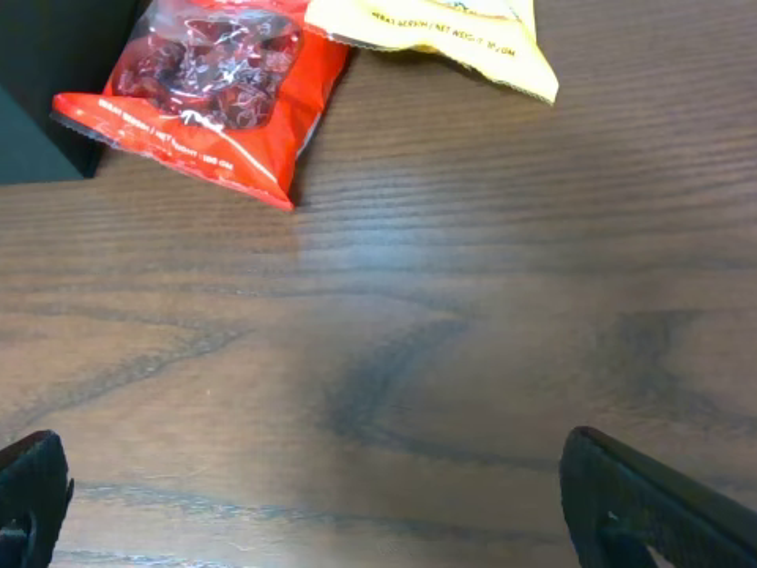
[request] How deep is the yellow bag located at (477, 30) relative to the fingertips, in the gripper's pointing direction? Use millimeters.
[reply] Approximately 162 millimeters.
[request] Shift needed to aim at the yellow bag located at (477, 30), excluding any forward motion? Use millimeters.
[reply] 69 millimeters to the right / 78 millimeters up.
